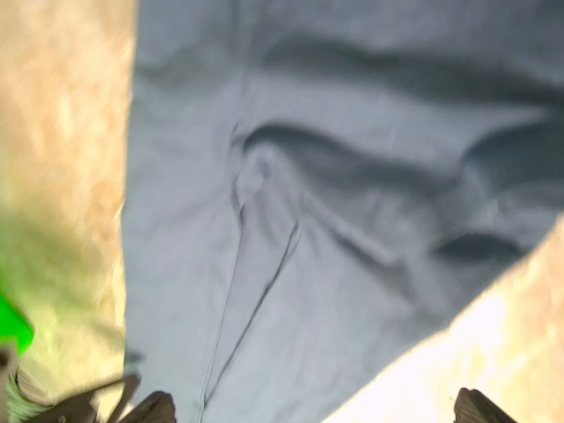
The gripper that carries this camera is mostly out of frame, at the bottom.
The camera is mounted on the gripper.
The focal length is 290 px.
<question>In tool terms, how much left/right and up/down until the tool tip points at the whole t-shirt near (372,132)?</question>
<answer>3.2 centimetres right and 6.6 centimetres up</answer>
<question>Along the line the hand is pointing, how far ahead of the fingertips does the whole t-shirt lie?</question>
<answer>10.0 centimetres</answer>
